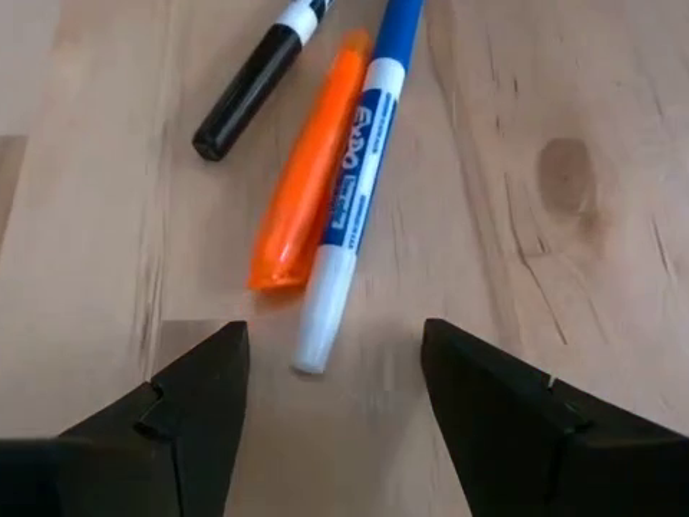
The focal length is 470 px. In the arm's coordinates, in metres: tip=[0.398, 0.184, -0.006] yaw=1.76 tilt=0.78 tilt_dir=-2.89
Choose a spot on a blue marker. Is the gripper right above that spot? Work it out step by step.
Blue marker: pixel (338, 252)
Where the gripper would land: (343, 336)
Error right in the picture: about 0.000 m
Error up in the picture: about 0.019 m
Picture right, in the arm's axes = (cos(yaw), sin(yaw)) = (cos(1.76), sin(1.76)) = (-0.188, 0.982)
Picture up, in the arm's axes = (-sin(yaw), cos(yaw)) = (-0.982, -0.188)
Move = error right * picture right + error up * picture up = 0.000 * (-0.188, 0.982) + 0.019 * (-0.982, -0.188) = (-0.019, -0.004) m
New position = tip + move = (0.398, 0.184) + (-0.019, -0.004) = (0.379, 0.180) m
Distance to move = sqrt((-0.019)^2 + (-0.004)^2) = 0.019 m
Lined up (within 0.02 m)? 0.019 < 0.02, so yes
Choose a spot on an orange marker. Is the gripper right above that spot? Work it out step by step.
Orange marker: pixel (296, 216)
Where the gripper would land: (343, 336)
Error right in the picture: about -0.011 m
Error up in the picture: about 0.030 m
Picture right, in the arm's axes = (cos(yaw), sin(yaw)) = (cos(1.76), sin(1.76)) = (-0.188, 0.982)
Picture up, in the arm's axes = (-sin(yaw), cos(yaw)) = (-0.982, -0.188)
Move = error right * picture right + error up * picture up = -0.011 * (-0.188, 0.982) + 0.030 * (-0.982, -0.188) = (-0.027, -0.016) m
New position = tip + move = (0.398, 0.184) + (-0.027, -0.016) = (0.371, 0.168) m
Distance to move = sqrt((-0.027)^2 + (-0.016)^2) = 0.031 m
Lined up (within 0.02 m)? 0.031 >= 0.02, so no
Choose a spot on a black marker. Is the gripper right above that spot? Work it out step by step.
Black marker: pixel (277, 50)
Where the gripper would land: (343, 336)
Error right in the picture: about -0.017 m
Error up in the picture: about 0.083 m
Picture right, in the arm's axes = (cos(yaw), sin(yaw)) = (cos(1.76), sin(1.76)) = (-0.188, 0.982)
Picture up, in the arm's axes = (-sin(yaw), cos(yaw)) = (-0.982, -0.188)
Move = error right * picture right + error up * picture up = -0.017 * (-0.188, 0.982) + 0.083 * (-0.982, -0.188) = (-0.078, -0.032) m
New position = tip + move = (0.398, 0.184) + (-0.078, -0.032) = (0.320, 0.152) m
Distance to move = sqrt((-0.078)^2 + (-0.032)^2) = 0.084 m
Lined up (within 0.02 m)? 0.084 >= 0.02, so no
